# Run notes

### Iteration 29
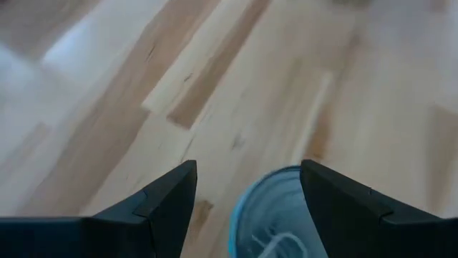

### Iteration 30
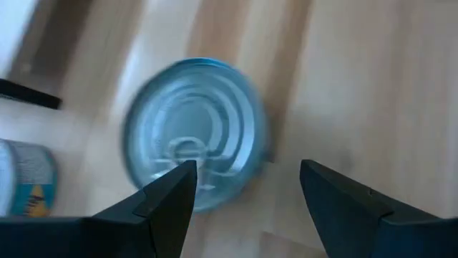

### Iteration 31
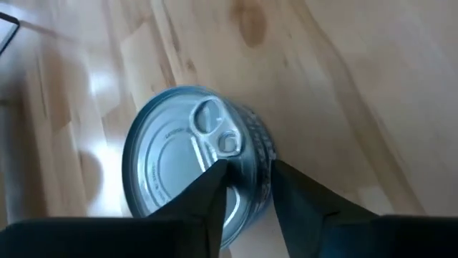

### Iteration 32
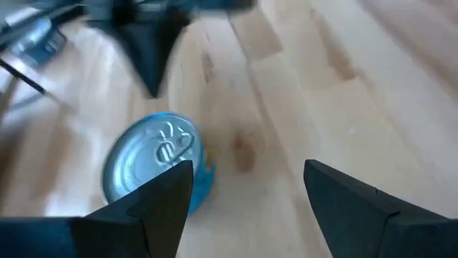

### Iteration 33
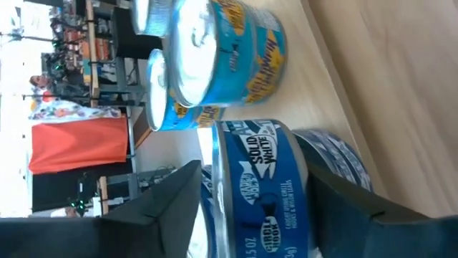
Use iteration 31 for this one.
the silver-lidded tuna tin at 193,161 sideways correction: left by 0.03 metres
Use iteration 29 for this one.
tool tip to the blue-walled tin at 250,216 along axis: 0.03 metres
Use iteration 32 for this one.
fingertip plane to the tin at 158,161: 0.06 metres
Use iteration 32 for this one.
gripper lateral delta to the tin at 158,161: left by 0.06 metres
